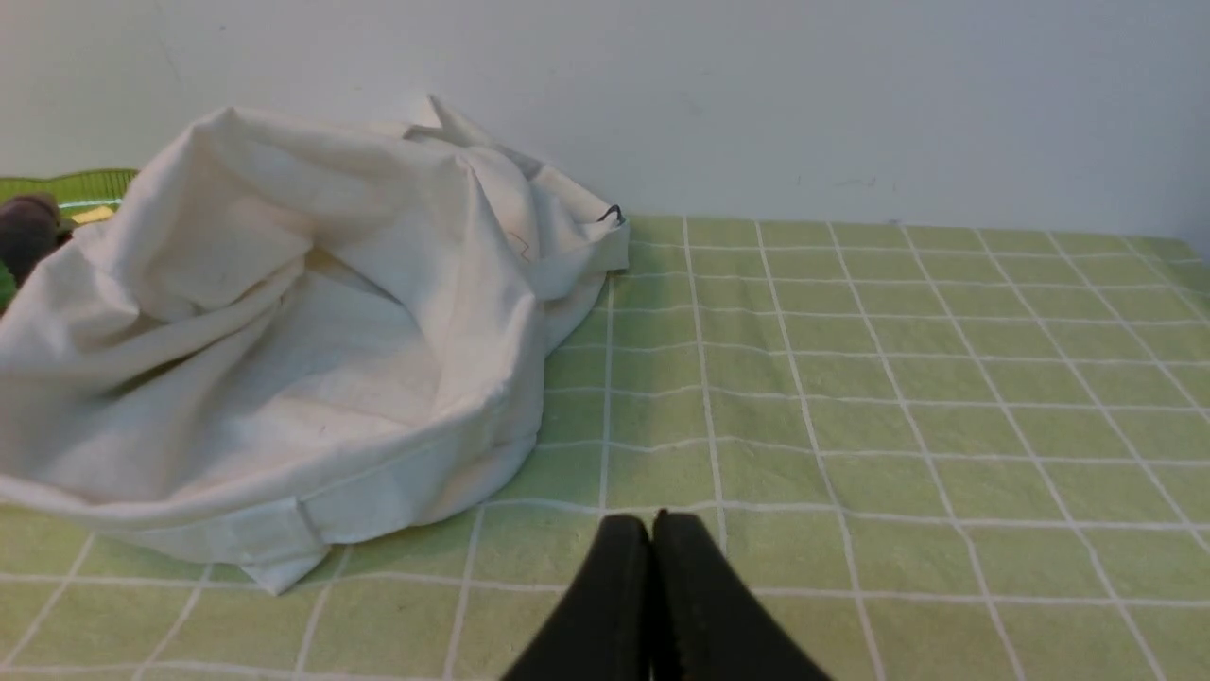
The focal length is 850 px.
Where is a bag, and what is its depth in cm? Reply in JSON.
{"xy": [279, 337], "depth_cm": 38.9}
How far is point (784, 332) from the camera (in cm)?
43.8
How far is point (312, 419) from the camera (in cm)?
34.7
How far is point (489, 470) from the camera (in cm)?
32.4
